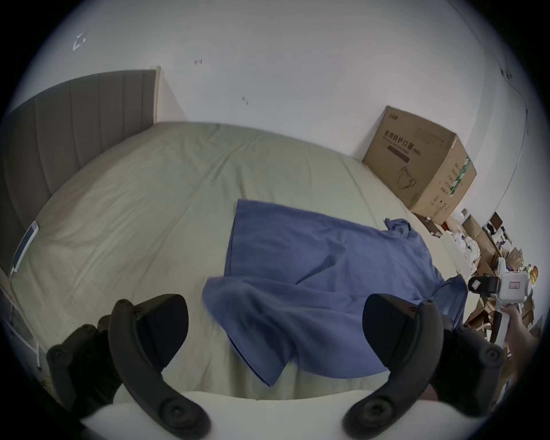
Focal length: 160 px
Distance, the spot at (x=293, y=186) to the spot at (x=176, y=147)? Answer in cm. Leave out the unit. 45.0
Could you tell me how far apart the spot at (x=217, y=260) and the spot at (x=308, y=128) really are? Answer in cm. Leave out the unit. 100.6
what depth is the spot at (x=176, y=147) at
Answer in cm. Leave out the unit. 48.7
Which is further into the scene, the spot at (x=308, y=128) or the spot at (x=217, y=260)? spot at (x=308, y=128)
